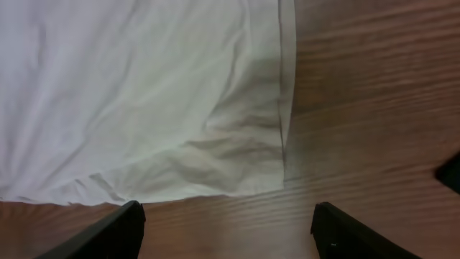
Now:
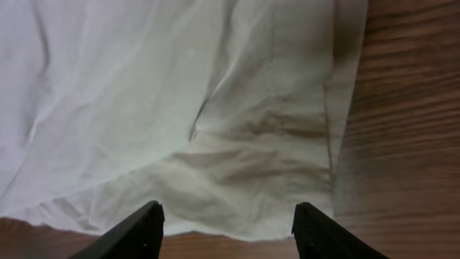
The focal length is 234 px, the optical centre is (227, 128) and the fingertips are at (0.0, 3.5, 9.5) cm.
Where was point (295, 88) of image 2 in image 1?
[263, 101]
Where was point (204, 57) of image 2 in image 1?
[216, 83]
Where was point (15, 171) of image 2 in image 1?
[71, 152]
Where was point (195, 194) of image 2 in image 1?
[200, 168]
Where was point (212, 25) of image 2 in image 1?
[222, 67]
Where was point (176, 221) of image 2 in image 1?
[189, 184]
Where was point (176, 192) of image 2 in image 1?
[187, 167]
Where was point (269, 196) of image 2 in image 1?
[248, 164]
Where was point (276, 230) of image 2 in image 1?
[251, 186]
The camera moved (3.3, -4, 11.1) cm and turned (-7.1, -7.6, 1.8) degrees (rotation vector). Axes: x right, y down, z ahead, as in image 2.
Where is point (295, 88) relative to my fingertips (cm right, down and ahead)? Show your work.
Match in image 1: (263, 101)
Lens distortion: small
Corrected for the turn = (263, 101) rotated by (7.1, 7.6, -1.8) degrees = (296, 68)
Parallax in y = 68 − 88 = -20 px
Pixels from centre = 68 − 128 = -60 px
Depth = (focal length × move down − pixels from centre × move ahead) ÷ parallax = (234 × (-4) − (-60) × 11.1) ÷ (-20) = (-936 − (-666)) ÷ (-20) = -270 ÷ (-20) = 13.5 cm
Right of the camera = (x − centre x) × depth ÷ focal length = (295 − 227) × 13.5 ÷ 234 = 3.9 cm
Down from the camera = (y − centre y) × depth ÷ focal length = (88 − 128) × 13.5 ÷ 234 = -2.3 cm
From the fingertips = (right, down, depth) − fingertips = (3.9, -2.3, 13.5) − (0.0, 3.5, 9.5) = (3.9, -5.8, 4.0) cm
Between the fingers? no
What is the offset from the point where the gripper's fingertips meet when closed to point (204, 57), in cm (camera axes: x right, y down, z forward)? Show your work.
Match in image 1: (216, 83)
Lens distortion: small
Corrected for the turn = (216, 83) rotated by (7.1, 7.6, -1.8) degrees = (245, 52)
Parallax in x = 245 − 204 = 41 px
Pixels from centre = 245 − 227 = 18 px
Depth = (focal length × move right − pixels from centre × move ahead) ÷ parallax = (234 × 3.3 − 18 × 11.1) ÷ 41 = (772.2 − 199.8) ÷ 41 = 572.4 ÷ 41 = 14.0 cm
Right of the camera = (x − centre x) × depth ÷ focal length = (204 − 227) × 14.0 ÷ 234 = -1.4 cm
Down from the camera = (y − centre y) × depth ÷ focal length = (57 − 128) × 14.0 ÷ 234 = -4.2 cm
From the fingertips = (right, down, depth) − fingertips = (-1.4, -4.2, 14.0) − (0.0, 3.5, 9.5) = (-1.4, -7.7, 4.5) cm
Between the fingers? no
